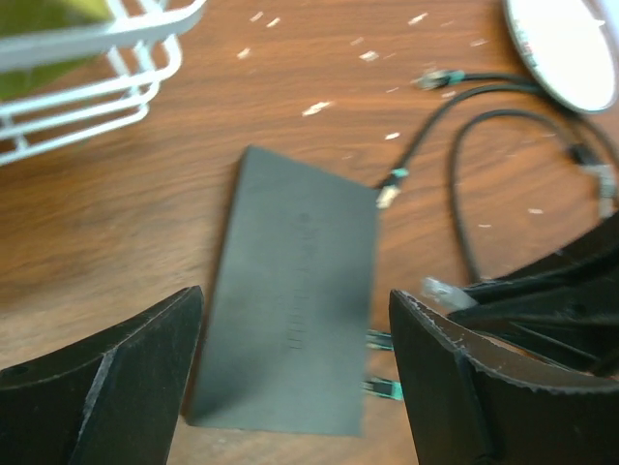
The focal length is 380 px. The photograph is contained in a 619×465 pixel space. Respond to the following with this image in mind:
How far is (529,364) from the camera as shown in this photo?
0.259 ft

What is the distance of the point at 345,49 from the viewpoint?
320 millimetres

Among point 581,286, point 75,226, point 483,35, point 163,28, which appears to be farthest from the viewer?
point 483,35

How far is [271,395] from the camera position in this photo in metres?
0.20

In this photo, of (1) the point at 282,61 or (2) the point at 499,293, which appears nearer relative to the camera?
(2) the point at 499,293

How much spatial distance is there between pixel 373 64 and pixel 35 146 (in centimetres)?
26.2

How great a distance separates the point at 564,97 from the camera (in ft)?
1.39

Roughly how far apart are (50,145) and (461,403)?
0.696ft

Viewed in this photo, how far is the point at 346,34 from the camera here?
0.33 metres

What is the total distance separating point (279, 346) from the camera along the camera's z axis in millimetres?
209

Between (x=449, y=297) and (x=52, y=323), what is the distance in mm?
216

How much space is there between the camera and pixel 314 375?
0.704 ft

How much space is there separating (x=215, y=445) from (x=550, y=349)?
0.656 feet

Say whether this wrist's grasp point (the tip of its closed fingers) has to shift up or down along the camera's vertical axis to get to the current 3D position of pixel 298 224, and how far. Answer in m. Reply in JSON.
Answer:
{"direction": "up", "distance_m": 0.031}

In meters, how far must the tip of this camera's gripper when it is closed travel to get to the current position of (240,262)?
0.07

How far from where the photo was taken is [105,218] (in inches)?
8.23

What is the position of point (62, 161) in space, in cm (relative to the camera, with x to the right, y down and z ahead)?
(-14.0, -4.1, 20.6)

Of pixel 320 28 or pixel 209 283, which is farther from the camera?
pixel 320 28

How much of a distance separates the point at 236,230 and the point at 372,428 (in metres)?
0.16

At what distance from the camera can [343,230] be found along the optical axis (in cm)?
24.6

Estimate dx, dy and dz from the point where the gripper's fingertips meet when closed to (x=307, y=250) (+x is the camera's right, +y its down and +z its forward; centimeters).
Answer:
(0.3, -1.5, 8.3)

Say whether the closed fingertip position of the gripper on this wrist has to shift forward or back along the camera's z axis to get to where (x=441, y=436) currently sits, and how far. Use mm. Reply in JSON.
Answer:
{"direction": "back", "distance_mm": 56}

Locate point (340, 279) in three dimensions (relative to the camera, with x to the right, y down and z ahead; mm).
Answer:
(16, 27, 237)

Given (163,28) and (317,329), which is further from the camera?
(317,329)

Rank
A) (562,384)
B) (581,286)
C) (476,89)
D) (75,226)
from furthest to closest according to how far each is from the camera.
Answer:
(476,89) > (75,226) > (581,286) > (562,384)

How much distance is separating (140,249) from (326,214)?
112mm

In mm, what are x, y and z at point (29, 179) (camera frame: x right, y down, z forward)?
(-152, -29, 197)
